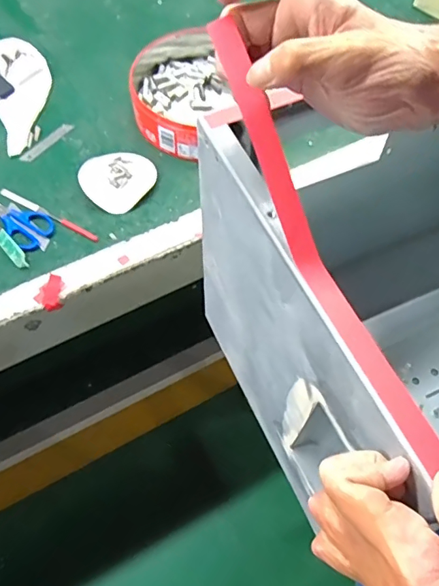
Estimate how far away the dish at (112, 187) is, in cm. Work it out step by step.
Opposite edges: (77, 178), (157, 178)
Actual size across the line of sight ≈ 12.3 cm
Apparent size = 157 − 77 = 80 px
Focal length ≈ 480 px
Depth = focal length × actual size ÷ apparent size = 480 × 12.3 ÷ 80 = 73.8 cm
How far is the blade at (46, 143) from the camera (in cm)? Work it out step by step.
Opposite edges: (22, 162), (70, 124)
Actual size across the line of sight ≈ 9.9 cm
Apparent size = √((70 − 22)² + (162 − 124)²) = 61 px
Depth = focal length × actual size ÷ apparent size = 480 × 9.9 ÷ 61 = 77.9 cm
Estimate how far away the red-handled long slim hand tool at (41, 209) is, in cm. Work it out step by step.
Opposite edges: (0, 191), (98, 239)
Actual size across the line of sight ≈ 16.0 cm
Apparent size = √((98 − 0)² + (239 − 191)²) = 109 px
Depth = focal length × actual size ÷ apparent size = 480 × 16.0 ÷ 109 = 70.5 cm
